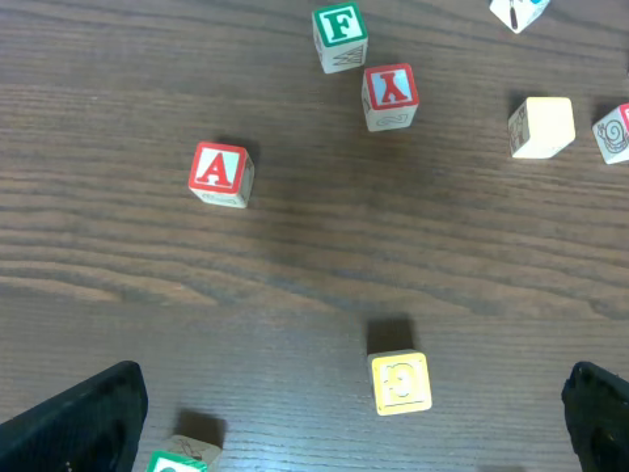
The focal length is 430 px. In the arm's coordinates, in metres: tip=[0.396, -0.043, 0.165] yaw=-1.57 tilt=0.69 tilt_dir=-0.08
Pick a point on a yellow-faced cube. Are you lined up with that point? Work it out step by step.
Yellow-faced cube: at (399, 374)
Where the gripper would land, going straight down: (330, 355)
Offset right in the picture ≈ 0.037 m
Offset up in the picture ≈ -0.009 m
Picture right, in the arm's axes = (cos(yaw), sin(yaw)) = (cos(-1.57), sin(-1.57)) = (0.001, -1.000)
Picture up, in the arm's axes = (-sin(yaw), cos(yaw)) = (1.000, 0.001)
Move = offset right * picture right + offset up * picture up = 0.037 * (0.001, -1.000) + (-0.009) * (1.000, 0.001) = (-0.009, -0.037) m
Target = tip + move = (0.396, -0.043) + (-0.009, -0.037) = (0.387, -0.080) m
Length of the move = sqrt((-0.009)^2 + (-0.037)^2) = 0.038 m
Lined up (within 0.02 m)? 0.038 >= 0.02, so no
